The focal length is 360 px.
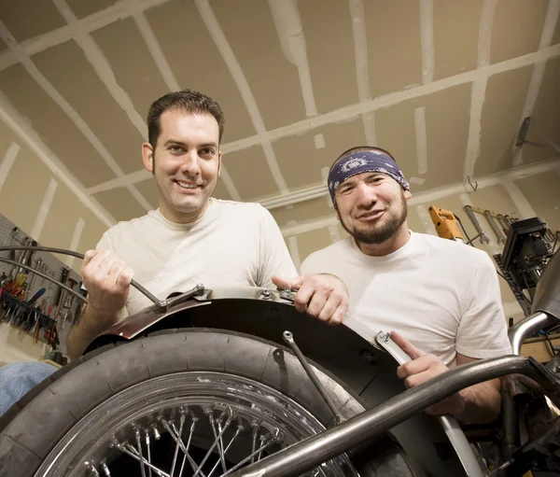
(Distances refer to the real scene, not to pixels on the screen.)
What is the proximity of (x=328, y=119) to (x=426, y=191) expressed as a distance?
1.18m

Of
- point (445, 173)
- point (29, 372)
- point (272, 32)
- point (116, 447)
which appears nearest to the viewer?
point (116, 447)

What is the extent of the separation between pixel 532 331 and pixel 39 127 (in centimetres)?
263

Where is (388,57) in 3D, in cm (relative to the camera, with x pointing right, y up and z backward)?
(63, 104, -208)

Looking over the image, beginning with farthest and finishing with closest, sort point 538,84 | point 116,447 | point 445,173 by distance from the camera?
1. point 445,173
2. point 538,84
3. point 116,447

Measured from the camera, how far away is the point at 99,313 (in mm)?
628

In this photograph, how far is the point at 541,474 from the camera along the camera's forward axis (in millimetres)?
603

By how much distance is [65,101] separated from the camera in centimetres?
210

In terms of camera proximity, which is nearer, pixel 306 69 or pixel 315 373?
pixel 315 373

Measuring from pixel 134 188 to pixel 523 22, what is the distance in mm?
2638

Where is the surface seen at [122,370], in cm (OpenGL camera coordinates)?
(-19, -16, -44)

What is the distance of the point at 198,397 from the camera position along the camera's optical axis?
0.45m

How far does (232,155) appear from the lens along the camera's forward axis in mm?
2506

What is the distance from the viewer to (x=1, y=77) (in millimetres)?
1966

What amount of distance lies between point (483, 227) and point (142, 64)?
2.62 metres

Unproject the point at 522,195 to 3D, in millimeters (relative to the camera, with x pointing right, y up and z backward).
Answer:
(1929, 342, -2877)

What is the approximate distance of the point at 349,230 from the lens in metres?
1.11

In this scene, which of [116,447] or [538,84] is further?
[538,84]

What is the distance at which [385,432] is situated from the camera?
411 mm

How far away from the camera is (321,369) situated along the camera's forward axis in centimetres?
47

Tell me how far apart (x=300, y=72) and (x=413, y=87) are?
29.5 inches

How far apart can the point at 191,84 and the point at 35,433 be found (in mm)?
2042
